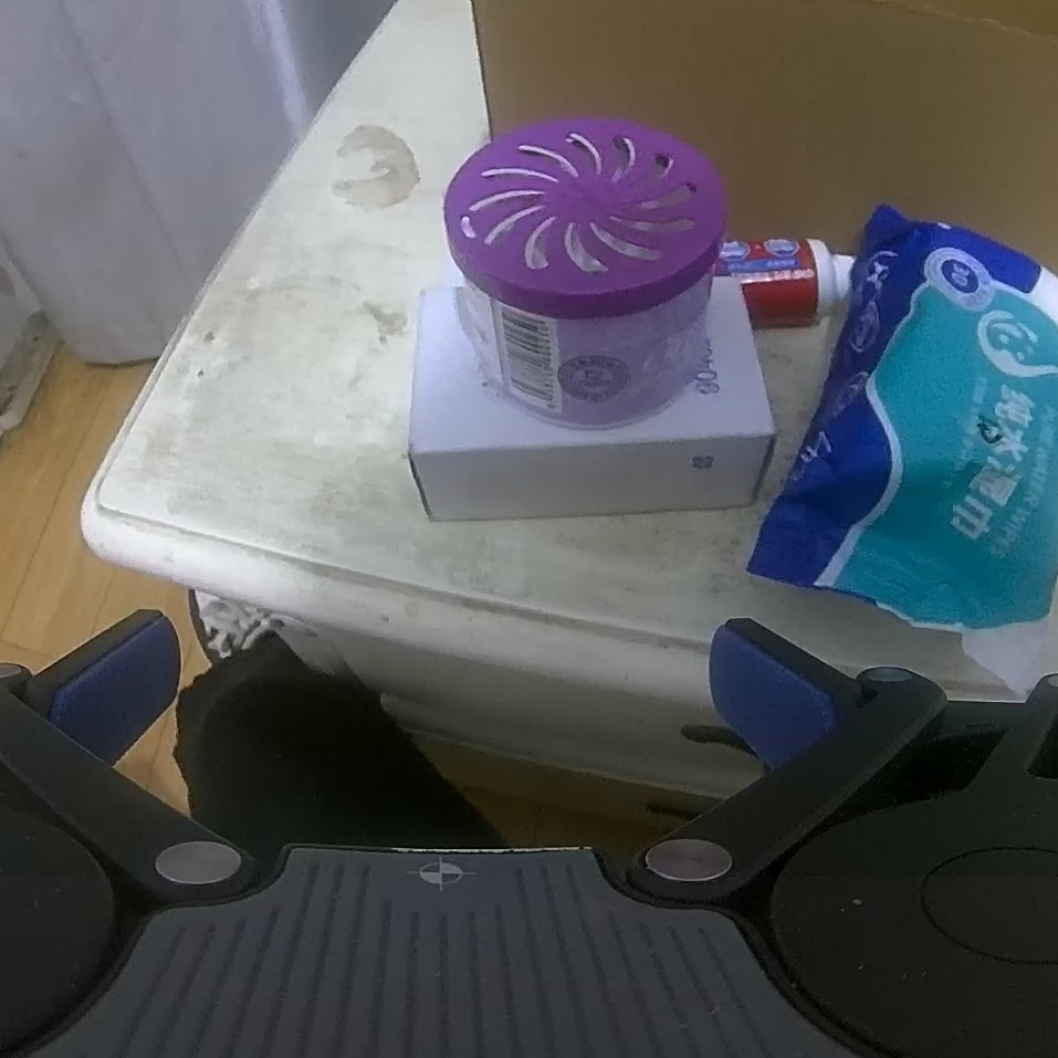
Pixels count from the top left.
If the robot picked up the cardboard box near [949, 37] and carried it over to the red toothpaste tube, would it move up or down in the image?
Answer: Down.
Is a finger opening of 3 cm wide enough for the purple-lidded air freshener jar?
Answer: No.
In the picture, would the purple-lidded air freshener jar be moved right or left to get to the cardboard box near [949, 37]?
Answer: Right.
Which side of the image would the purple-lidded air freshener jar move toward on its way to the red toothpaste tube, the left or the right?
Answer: Right.
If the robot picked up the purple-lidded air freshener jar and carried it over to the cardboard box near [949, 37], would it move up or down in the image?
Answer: Up.
